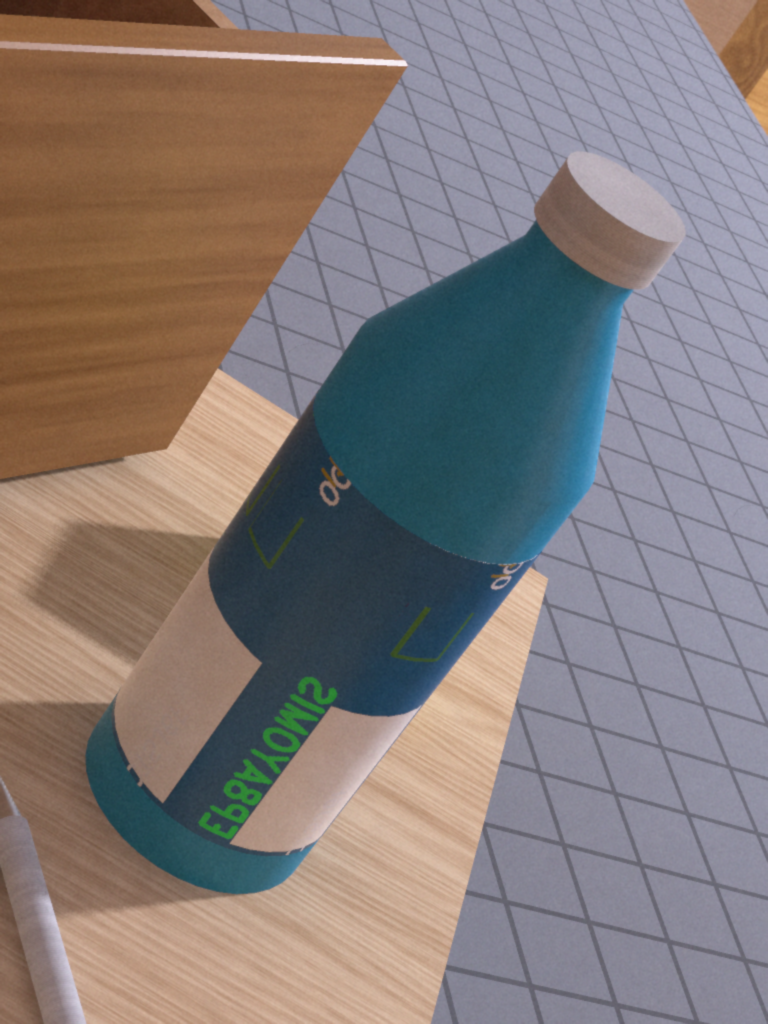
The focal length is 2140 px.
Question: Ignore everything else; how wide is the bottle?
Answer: 6 cm

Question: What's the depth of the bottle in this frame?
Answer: 47 cm

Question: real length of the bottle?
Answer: 20 cm

